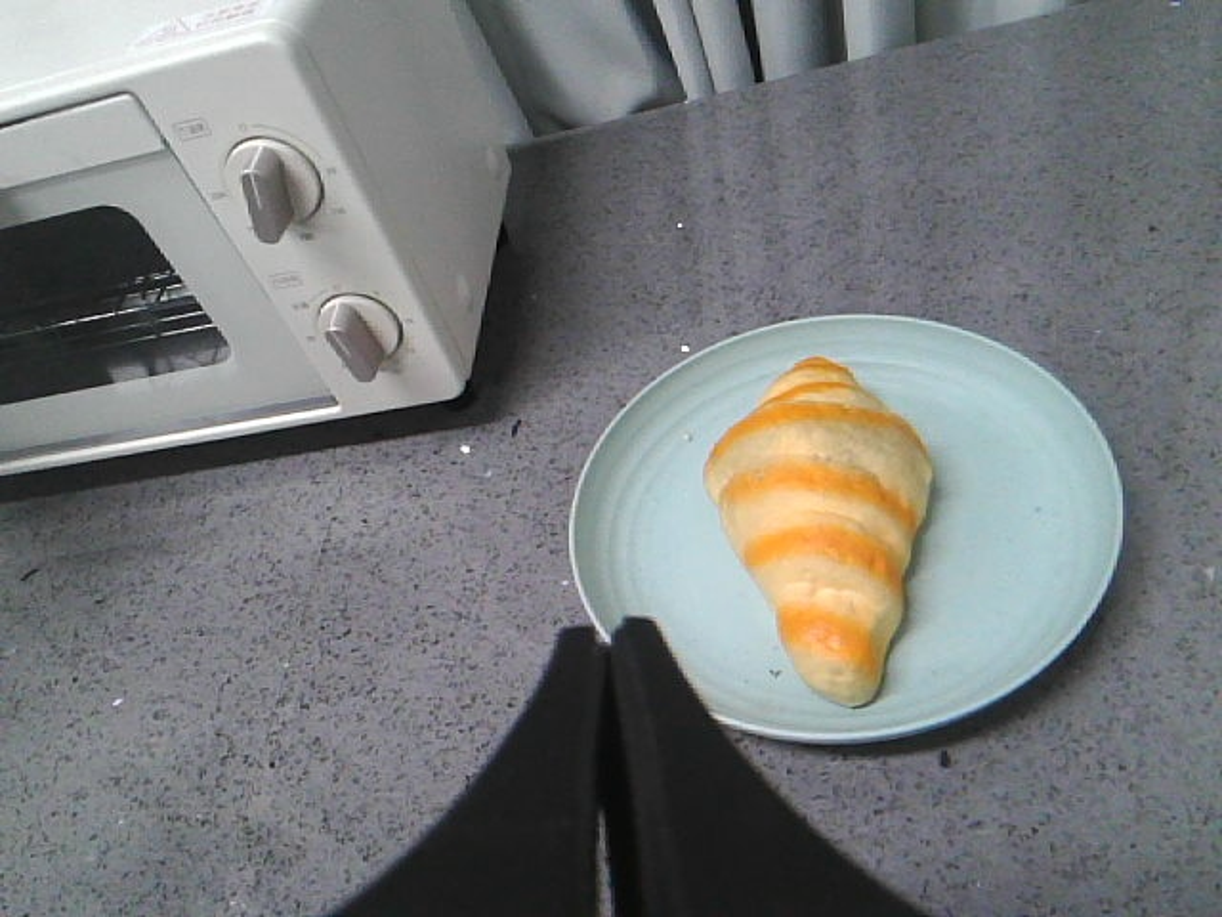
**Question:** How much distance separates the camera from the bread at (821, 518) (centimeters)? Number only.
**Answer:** 32.1

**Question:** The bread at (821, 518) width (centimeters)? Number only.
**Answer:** 7.5

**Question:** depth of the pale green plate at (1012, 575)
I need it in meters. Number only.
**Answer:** 0.331

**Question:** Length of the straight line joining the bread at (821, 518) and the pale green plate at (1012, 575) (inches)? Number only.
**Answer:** 2.9

